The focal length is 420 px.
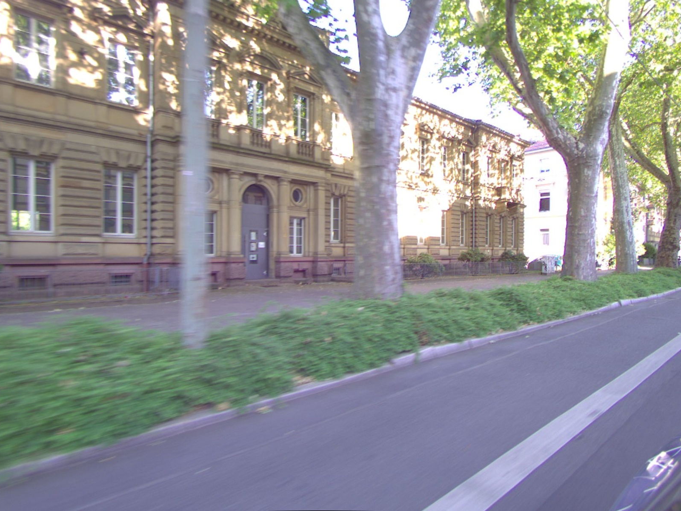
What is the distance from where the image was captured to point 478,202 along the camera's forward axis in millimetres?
30334

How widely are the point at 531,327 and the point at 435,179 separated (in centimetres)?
1961

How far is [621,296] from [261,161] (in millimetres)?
13159

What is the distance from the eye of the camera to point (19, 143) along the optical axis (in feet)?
39.2

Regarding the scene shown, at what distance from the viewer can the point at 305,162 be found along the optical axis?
1836 centimetres

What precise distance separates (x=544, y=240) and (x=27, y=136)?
46764mm

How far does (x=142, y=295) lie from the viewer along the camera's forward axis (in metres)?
13.4

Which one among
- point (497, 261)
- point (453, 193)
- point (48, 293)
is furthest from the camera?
point (497, 261)

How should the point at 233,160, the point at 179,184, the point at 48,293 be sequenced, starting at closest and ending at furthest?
the point at 48,293 < the point at 179,184 < the point at 233,160

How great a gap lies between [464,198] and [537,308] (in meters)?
21.2

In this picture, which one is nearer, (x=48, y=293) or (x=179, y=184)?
(x=48, y=293)

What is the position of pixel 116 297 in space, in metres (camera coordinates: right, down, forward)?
(-5.76, 1.04, 10.62)

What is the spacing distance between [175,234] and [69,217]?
325 centimetres

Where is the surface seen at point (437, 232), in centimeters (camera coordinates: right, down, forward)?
(616, -141, 2726)

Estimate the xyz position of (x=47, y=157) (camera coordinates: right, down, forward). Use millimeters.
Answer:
(-9130, -2947, 12760)

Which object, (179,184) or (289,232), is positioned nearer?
(179,184)

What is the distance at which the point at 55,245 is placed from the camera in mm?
12762

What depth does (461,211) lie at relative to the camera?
2922 centimetres

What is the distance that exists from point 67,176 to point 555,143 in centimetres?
1557

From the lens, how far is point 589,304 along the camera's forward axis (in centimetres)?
1161

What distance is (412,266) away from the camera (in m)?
22.5

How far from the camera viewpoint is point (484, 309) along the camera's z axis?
26.2 feet

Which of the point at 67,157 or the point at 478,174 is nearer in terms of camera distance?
the point at 67,157
